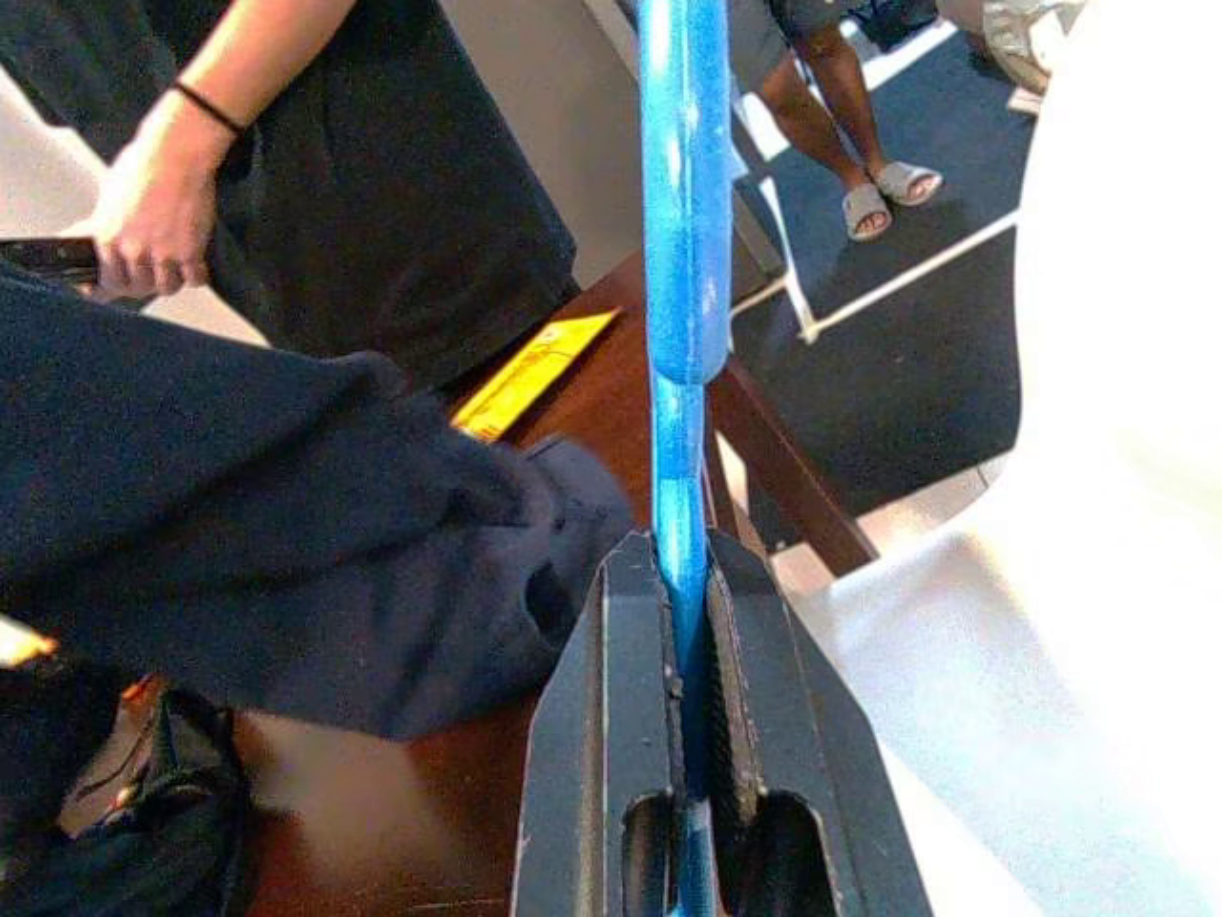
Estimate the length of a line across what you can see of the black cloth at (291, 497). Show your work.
Real size ≈ 10.3 cm
Edges: (245, 706), (322, 361)
Apparent size = √((322 − 245)² + (706 − 361)²) = 353 px
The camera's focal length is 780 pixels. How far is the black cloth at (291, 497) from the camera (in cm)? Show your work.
Distance = focal length × real size / apparent size = 780 × 10.3 / 353 = 22.8 cm
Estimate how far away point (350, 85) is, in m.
0.57
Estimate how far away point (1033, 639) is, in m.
0.41
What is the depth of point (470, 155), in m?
0.63
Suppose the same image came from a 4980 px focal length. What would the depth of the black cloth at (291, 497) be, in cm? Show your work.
Distance = focal length × real size / apparent size = 4980 × 10.3 / 353 = 145.3 cm
